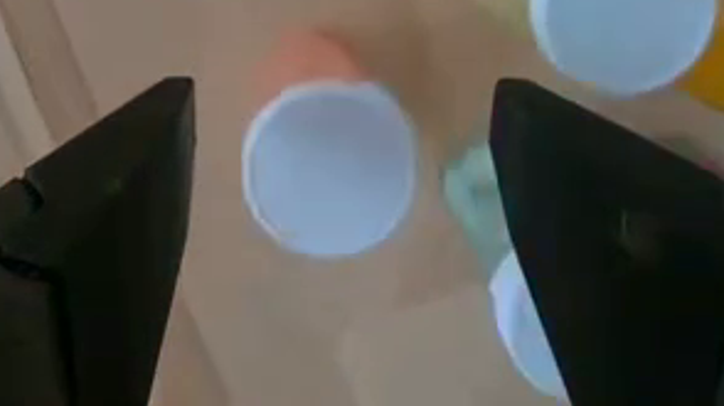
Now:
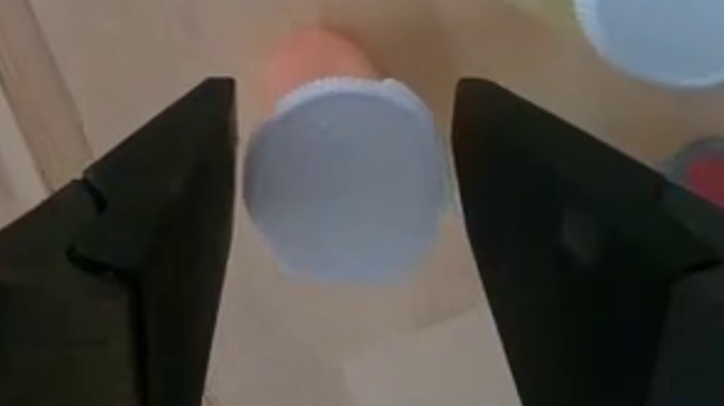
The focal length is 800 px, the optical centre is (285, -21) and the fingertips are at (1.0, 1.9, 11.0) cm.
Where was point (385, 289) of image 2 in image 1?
[372, 268]
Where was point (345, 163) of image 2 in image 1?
[329, 155]
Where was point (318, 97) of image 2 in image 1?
[302, 96]
